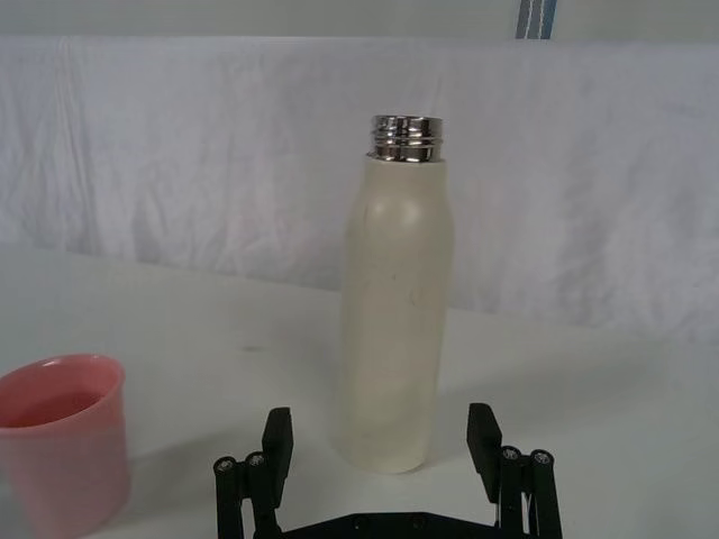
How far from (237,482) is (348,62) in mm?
510

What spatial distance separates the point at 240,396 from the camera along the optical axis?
1.209ft

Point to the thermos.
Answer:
(397, 317)

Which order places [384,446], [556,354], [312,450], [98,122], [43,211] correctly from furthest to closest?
1. [43,211]
2. [98,122]
3. [556,354]
4. [312,450]
5. [384,446]

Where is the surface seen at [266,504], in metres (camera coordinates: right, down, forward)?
(-0.030, 0.071, 0.136)

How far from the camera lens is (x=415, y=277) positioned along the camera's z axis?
0.236 m

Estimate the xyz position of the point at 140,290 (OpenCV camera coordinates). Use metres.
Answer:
(-0.281, 0.017, 0.556)

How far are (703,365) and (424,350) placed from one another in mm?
372

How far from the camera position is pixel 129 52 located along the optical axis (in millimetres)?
597

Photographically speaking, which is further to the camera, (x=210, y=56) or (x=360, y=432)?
(x=210, y=56)

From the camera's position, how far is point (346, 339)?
0.274 m

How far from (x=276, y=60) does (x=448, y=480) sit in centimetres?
51.2

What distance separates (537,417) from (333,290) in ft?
1.141

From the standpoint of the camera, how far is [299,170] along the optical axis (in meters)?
0.589

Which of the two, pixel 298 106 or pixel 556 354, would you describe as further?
pixel 298 106

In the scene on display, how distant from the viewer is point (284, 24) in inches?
27.05

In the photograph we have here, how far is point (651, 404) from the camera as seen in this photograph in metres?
0.384

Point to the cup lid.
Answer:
(60, 441)

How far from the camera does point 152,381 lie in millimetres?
384
